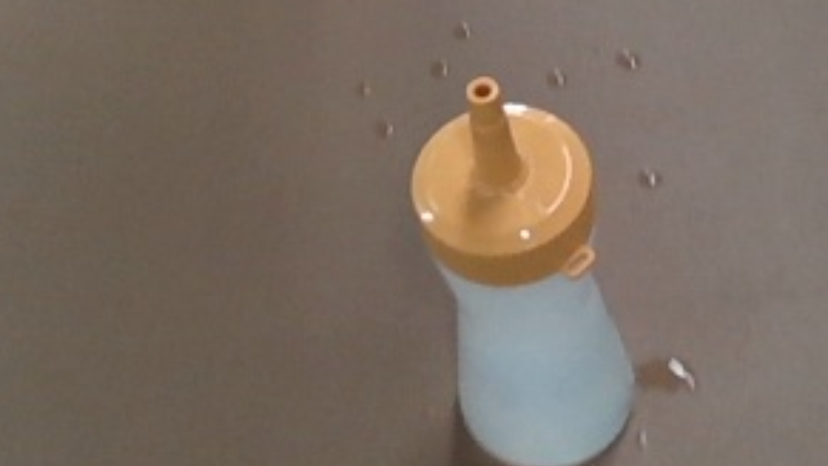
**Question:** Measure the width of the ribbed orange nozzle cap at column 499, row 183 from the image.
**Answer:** 4.7 cm.

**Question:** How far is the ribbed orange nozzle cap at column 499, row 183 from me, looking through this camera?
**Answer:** 28.2 cm.

